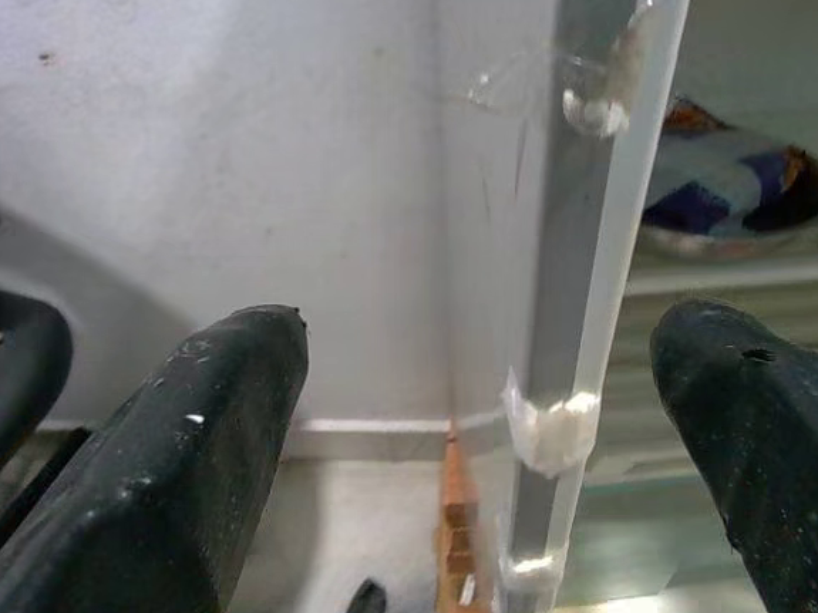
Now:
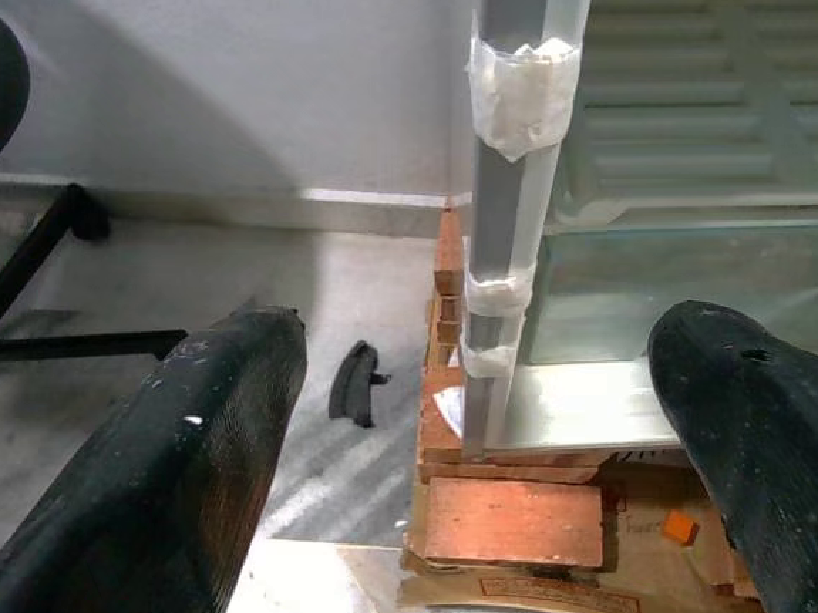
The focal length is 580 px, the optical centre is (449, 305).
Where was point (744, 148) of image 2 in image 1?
hidden
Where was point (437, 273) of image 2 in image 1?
[445, 505]
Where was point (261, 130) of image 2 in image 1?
hidden
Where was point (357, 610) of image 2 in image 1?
out of view
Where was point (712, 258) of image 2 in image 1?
hidden
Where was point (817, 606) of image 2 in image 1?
on the gripper
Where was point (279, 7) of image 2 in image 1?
[296, 272]
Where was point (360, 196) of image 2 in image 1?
[363, 425]
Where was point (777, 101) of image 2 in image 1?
hidden
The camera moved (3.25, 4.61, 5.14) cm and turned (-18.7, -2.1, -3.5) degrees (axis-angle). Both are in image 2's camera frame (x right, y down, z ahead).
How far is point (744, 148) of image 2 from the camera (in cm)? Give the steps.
Same point in image 1: hidden, so can't triangulate
Depth ≈ 37.8 cm
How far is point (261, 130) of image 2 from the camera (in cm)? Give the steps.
Same point in image 1: hidden, so can't triangulate
Depth ≈ 81.8 cm
